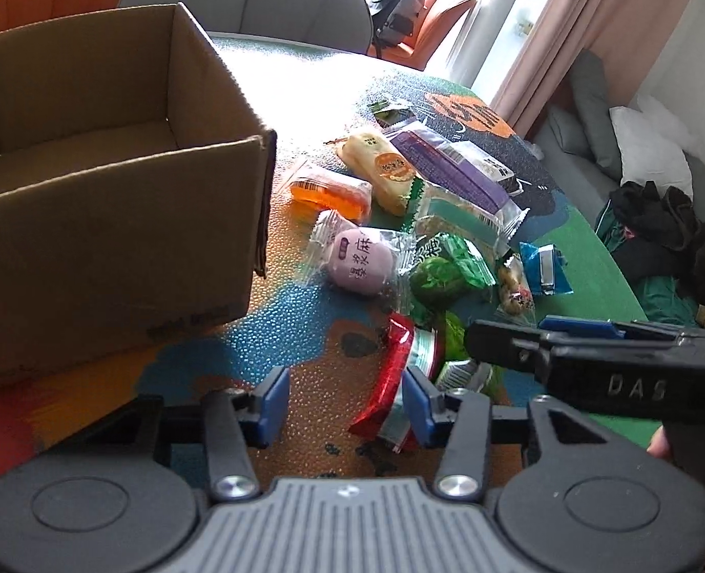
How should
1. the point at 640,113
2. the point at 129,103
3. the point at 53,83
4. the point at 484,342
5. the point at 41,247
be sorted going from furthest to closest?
the point at 640,113, the point at 129,103, the point at 53,83, the point at 484,342, the point at 41,247

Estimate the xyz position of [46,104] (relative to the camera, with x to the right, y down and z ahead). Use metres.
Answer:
(-0.213, -0.127, 0.178)

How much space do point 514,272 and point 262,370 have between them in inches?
6.92

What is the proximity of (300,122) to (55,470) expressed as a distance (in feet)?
1.04

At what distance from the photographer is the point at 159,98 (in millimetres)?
232

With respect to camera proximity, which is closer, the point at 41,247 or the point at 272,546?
the point at 272,546

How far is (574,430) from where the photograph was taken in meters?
0.08

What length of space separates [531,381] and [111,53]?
350 mm

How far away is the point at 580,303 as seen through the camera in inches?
11.18

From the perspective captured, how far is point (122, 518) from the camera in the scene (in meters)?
0.04

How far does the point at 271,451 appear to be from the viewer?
0.15m

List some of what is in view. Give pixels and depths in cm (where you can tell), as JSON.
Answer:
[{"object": "purple round snack", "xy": [362, 261], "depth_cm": 19.6}, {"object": "orange jelly packet", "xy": [330, 190], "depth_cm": 23.2}, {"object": "red packet", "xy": [393, 377]}, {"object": "open cardboard box", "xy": [95, 187], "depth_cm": 7.7}]

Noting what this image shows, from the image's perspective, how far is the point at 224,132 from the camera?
13.6 cm

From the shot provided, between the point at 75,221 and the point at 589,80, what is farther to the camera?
the point at 589,80

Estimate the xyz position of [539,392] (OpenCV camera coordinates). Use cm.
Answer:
(11.7, 6.6, 21.2)

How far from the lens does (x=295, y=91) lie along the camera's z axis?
1.157 ft

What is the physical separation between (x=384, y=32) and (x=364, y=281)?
6.092ft

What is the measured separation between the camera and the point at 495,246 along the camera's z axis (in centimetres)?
24.4
